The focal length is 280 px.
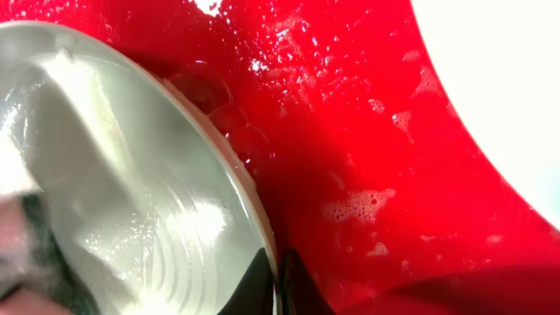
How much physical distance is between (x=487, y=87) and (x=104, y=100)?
124mm

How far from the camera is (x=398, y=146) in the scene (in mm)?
80

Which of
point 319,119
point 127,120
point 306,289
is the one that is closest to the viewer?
point 306,289

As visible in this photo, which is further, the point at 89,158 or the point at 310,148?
the point at 89,158

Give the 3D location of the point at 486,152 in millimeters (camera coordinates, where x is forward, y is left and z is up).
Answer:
(72, -54, 1)

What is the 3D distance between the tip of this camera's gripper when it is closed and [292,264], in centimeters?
1.8

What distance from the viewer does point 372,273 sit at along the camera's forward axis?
0.091 meters

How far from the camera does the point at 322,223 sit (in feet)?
0.307

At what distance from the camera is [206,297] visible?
0.371ft

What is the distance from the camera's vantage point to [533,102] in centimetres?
6.6

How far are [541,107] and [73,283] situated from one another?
18.1 cm

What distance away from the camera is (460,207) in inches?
3.05

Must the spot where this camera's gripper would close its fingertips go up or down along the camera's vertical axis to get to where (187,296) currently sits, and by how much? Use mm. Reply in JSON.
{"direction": "down", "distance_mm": 23}

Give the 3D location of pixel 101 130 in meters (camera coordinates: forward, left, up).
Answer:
(0.113, 0.070, 0.010)

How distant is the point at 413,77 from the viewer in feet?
0.243

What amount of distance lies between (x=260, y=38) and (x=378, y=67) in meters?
0.036

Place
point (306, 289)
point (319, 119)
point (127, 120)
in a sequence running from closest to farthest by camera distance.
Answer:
1. point (306, 289)
2. point (319, 119)
3. point (127, 120)

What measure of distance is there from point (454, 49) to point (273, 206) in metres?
0.069

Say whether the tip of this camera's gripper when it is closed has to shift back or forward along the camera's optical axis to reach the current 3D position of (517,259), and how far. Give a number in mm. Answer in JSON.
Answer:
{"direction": "back", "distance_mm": 19}

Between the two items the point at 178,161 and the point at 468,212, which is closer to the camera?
the point at 468,212

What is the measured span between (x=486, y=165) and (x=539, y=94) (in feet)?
0.064

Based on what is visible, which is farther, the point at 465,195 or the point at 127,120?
the point at 127,120

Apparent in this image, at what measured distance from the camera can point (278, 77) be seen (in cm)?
8.7

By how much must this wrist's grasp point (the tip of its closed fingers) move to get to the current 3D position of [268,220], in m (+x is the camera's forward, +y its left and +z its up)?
(0.004, 0.003, 0.013)

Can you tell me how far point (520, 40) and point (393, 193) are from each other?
0.154 feet

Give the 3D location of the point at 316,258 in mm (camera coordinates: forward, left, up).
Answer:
(97, -13, -35)

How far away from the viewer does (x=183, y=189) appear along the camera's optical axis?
0.344 feet
